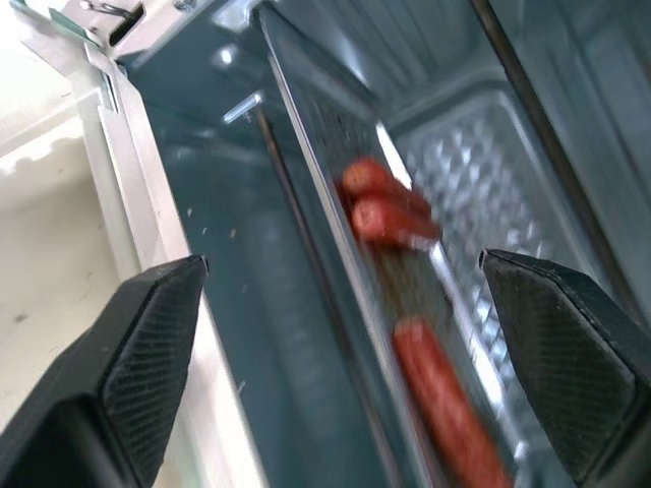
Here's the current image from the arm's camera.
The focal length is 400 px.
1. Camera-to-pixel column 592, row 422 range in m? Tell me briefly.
Estimated at 0.063 meters.
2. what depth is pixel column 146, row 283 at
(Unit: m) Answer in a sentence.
I'd say 0.074 meters.
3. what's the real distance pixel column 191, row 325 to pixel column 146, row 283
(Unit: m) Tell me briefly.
Somewhere around 0.018 meters.
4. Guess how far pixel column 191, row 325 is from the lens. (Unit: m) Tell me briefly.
Close to 0.088 meters.
